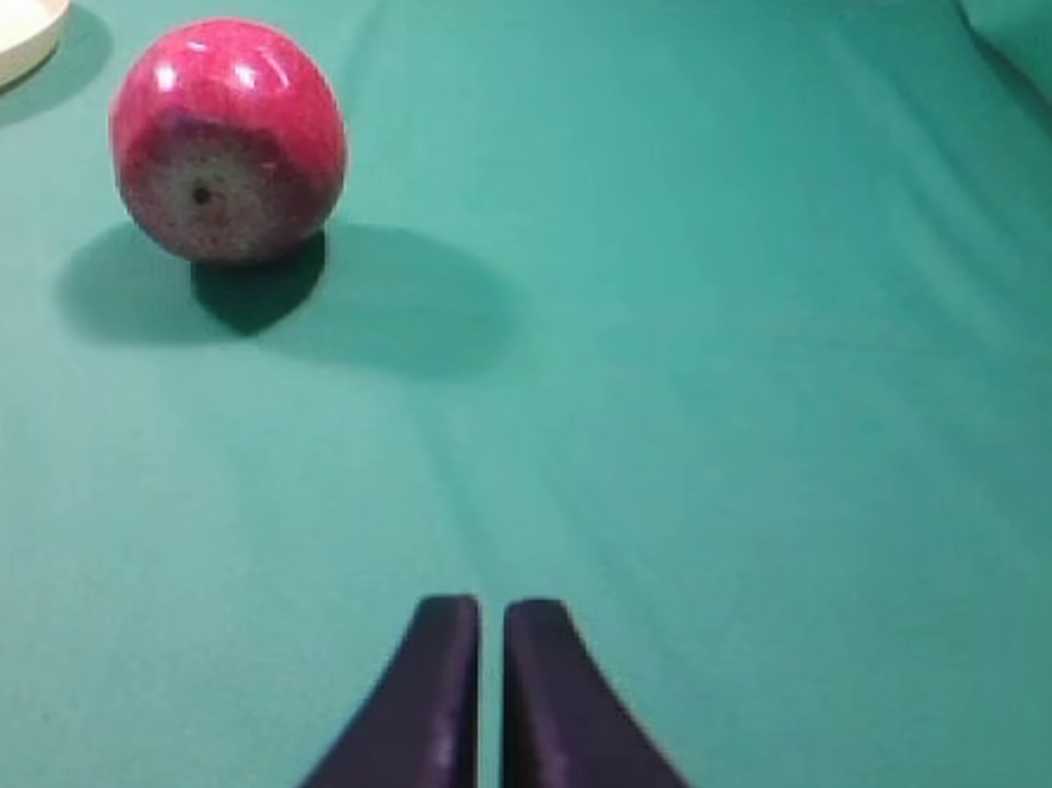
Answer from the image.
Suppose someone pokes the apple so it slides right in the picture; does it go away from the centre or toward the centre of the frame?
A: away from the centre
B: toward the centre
B
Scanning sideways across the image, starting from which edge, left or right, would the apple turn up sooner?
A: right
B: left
B
